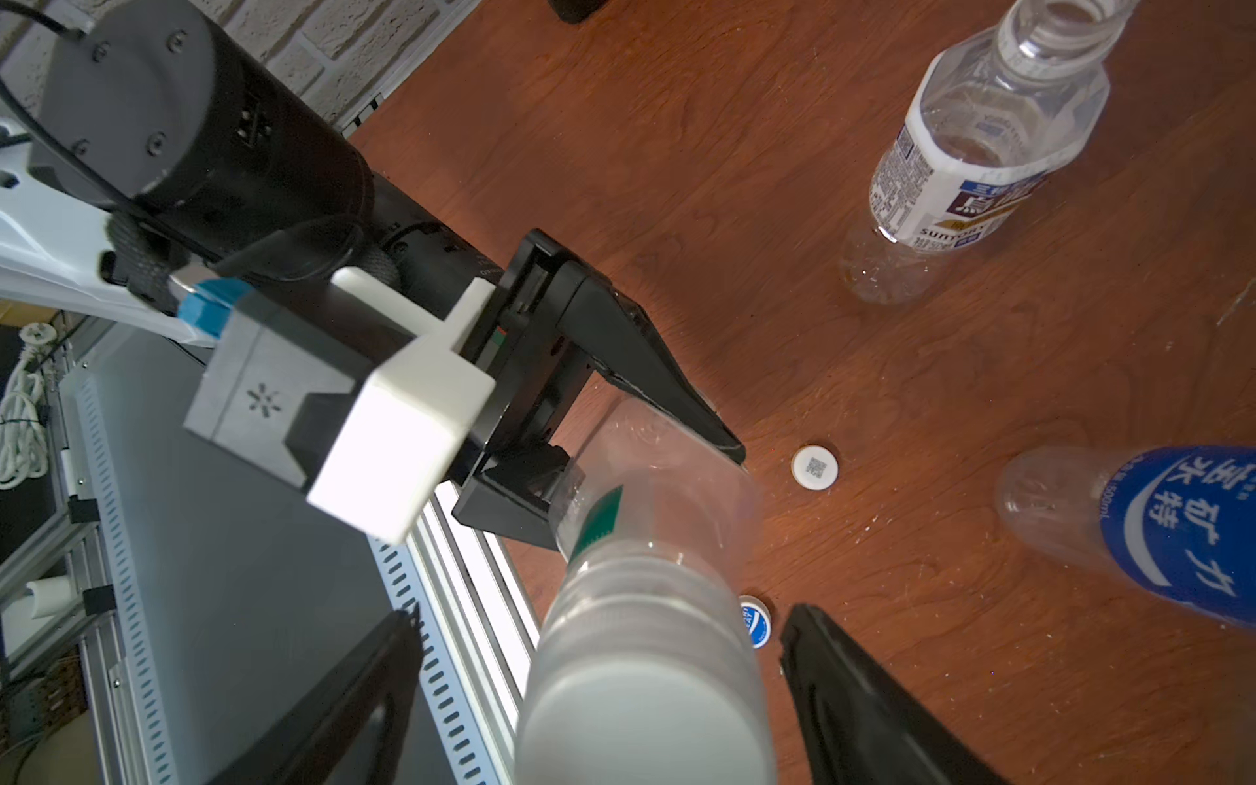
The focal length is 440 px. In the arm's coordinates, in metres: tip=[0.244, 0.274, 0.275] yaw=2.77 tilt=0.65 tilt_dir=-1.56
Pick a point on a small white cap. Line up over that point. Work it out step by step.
Small white cap: pixel (816, 466)
Spot straight below the gripper: (608, 636)
Error right in the picture ≈ 0.084 m
Error up in the picture ≈ 0.026 m
Picture right, in the arm's axes = (cos(yaw), sin(yaw)) = (cos(2.77), sin(2.77)) = (-0.932, 0.363)
Picture up, in the arm's axes = (-sin(yaw), cos(yaw)) = (-0.363, -0.932)
Move = error right × picture right + error up × picture up = 0.084 × (-0.932, 0.363) + 0.026 × (-0.363, -0.932) = (-0.088, 0.006) m
Goal = tip + move = (0.244, 0.274) + (-0.088, 0.006) = (0.156, 0.280) m
Distance to move = √((-0.088)² + 0.006²) = 0.088 m
Lined up already (within 0.02 m)? 0.088 ≥ 0.02, so no
